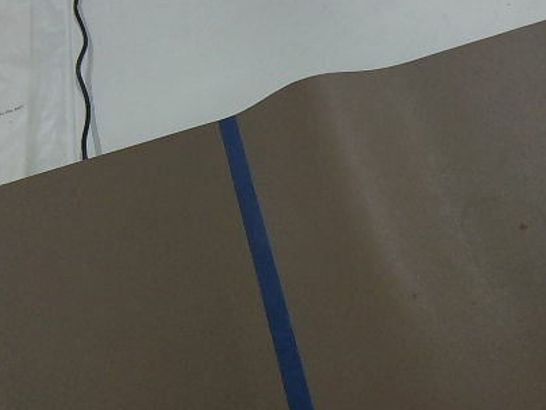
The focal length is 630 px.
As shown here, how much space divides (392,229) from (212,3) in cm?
34.9

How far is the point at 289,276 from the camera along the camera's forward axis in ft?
0.971

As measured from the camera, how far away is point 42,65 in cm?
56.4

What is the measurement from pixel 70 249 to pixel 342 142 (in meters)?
0.151

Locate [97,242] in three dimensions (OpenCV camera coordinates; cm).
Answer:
(-9.0, 2.0, 32.8)

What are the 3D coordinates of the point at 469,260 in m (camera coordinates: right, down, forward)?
(0.090, 0.025, 0.282)

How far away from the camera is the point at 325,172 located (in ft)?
1.057

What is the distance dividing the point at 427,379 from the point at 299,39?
13.50 inches

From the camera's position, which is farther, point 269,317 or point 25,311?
point 25,311

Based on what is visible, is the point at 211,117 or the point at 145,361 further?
the point at 211,117

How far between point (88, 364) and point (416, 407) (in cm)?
15.0

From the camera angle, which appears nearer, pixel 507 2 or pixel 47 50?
pixel 507 2

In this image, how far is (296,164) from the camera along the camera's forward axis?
0.328m

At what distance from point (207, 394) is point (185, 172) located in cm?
12.1

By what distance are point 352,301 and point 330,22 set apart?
1.041 feet

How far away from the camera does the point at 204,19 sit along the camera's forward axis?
55.9cm

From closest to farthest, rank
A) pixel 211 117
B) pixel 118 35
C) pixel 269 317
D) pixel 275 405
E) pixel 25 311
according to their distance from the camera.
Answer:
pixel 275 405, pixel 269 317, pixel 25 311, pixel 211 117, pixel 118 35

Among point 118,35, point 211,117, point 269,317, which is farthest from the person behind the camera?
point 118,35

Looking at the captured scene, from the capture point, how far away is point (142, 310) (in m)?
0.303

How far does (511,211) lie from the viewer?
0.291m

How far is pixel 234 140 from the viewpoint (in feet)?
1.130

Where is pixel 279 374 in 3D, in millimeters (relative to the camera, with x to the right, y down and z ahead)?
(3, 74, 274)

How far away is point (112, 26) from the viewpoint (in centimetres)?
57.5
